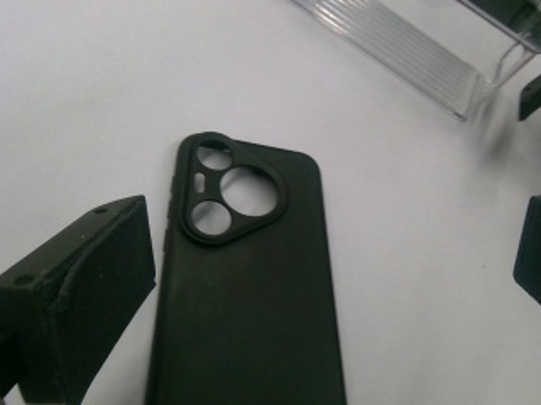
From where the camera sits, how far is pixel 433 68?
319mm

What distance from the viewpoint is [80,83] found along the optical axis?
0.198 m

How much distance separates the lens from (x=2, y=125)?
0.173 m

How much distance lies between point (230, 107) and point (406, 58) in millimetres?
184

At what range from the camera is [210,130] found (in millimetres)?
208

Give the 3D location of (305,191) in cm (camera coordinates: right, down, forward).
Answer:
(1.9, -0.6, 19.4)

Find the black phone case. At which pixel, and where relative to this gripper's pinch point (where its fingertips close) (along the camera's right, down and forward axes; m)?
(244,279), offset (-0.028, 0.031, 0.049)

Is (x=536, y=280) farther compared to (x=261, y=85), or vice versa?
(x=261, y=85)

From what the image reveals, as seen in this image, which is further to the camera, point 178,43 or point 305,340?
point 178,43

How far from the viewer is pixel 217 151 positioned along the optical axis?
0.642 ft

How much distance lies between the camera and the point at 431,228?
8.75 inches

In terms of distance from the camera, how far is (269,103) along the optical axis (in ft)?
0.768

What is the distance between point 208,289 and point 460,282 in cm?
14.8

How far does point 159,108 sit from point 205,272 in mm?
100

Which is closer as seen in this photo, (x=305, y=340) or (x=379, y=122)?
(x=305, y=340)

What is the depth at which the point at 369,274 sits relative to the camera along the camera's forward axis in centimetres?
19.2

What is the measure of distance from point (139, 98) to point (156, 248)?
89 mm

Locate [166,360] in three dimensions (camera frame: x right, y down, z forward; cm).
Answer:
(-3.8, 5.8, 13.7)
